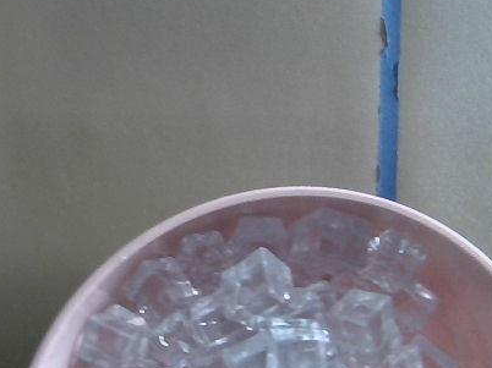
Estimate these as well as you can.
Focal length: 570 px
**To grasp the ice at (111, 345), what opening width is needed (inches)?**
1.1

